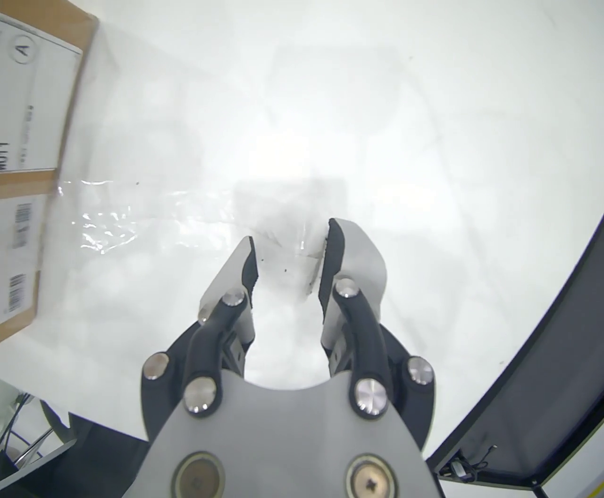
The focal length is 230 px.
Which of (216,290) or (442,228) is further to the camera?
(442,228)

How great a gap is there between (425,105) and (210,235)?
0.492 feet

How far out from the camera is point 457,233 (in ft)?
0.460

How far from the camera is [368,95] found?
120mm

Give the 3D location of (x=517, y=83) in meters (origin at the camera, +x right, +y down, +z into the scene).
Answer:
(0.125, -0.088, 0.112)

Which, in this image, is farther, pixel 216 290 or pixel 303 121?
pixel 303 121

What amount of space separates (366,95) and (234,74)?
7.4 centimetres

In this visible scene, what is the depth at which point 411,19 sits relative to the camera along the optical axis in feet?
0.352

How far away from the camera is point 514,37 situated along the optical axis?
0.105m

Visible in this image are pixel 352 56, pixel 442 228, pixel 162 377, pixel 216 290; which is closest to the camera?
pixel 162 377

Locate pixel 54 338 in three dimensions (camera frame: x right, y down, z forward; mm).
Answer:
(-214, 87, 183)

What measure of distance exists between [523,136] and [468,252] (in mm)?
76

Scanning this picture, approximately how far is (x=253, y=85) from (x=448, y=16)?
110 millimetres

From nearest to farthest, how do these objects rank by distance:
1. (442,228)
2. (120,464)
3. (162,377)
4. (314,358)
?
(162,377) < (442,228) < (314,358) < (120,464)

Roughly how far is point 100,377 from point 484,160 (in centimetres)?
34.5

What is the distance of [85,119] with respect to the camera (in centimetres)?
13.0

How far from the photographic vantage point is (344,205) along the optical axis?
0.455 feet

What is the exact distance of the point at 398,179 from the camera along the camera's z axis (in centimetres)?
13.3

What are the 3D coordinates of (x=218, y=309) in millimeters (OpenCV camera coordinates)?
(-28, 25, 82)

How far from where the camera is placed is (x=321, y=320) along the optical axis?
16.4cm

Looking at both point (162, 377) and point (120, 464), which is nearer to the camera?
point (162, 377)

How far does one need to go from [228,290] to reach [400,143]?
121 millimetres

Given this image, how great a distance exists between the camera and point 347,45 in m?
0.113
